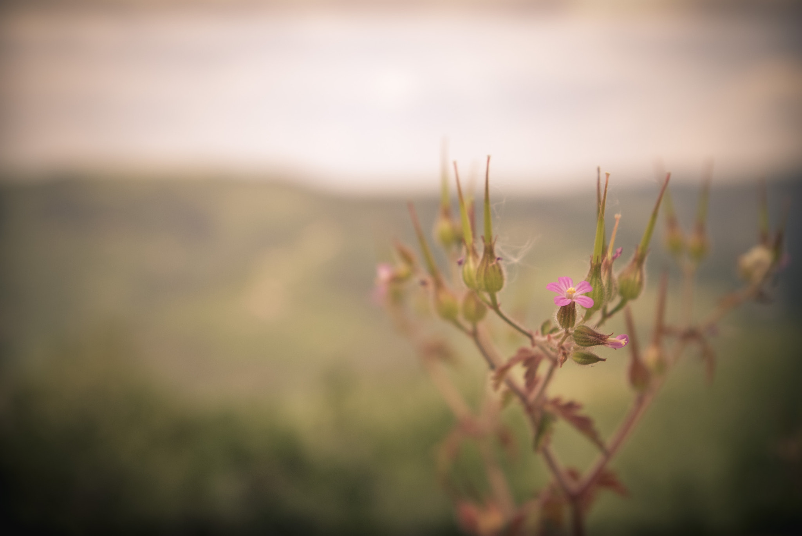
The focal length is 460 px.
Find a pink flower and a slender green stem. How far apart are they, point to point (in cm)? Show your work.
Pink flower: pixel (571, 293), depth ≈ 8.6 cm
Slender green stem: pixel (509, 320), depth ≈ 9.2 cm
Difference in the image plane ≈ 1.1 cm
Depth difference = 9.2 - 8.6 = 0.6 cm
Distance = √(difference in the image plane² + depth difference²) = √(1.1² + 0.6²) = 1.3 cm
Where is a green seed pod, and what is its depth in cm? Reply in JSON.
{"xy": [490, 271], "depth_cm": 8.8}
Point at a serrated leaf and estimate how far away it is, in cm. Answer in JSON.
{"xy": [575, 418], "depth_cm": 10.2}
